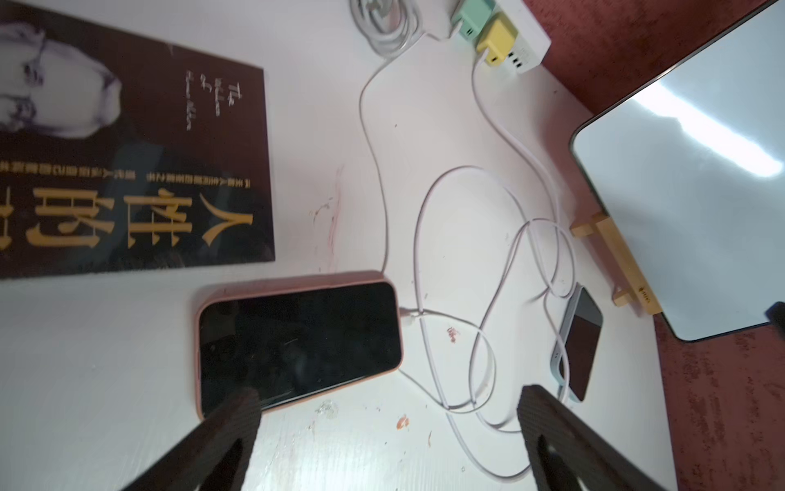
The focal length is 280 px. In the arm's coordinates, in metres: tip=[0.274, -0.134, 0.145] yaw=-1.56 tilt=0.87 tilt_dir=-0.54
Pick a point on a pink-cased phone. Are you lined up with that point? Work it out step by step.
Pink-cased phone: pixel (297, 340)
Going straight down, the gripper lands at: (296, 355)
Error right in the image ~ 0.000 m
Error up in the image ~ 0.010 m
Image right, in the arm's axes = (cos(yaw), sin(yaw)) = (cos(-1.56), sin(-1.56)) = (0.011, -1.000)
Image up, in the arm's axes = (-sin(yaw), cos(yaw)) = (1.000, 0.011)
Move = error right * image right + error up * image up = 0.000 * (0.011, -1.000) + 0.010 * (1.000, 0.011) = (0.010, 0.000) m
Goal = tip + move = (0.274, -0.134) + (0.010, 0.000) = (0.284, -0.134) m
Distance to move = sqrt(0.010**2 + 0.000**2) = 0.010 m
Lined up (within 0.02 m)? 0.010 < 0.02, so yes
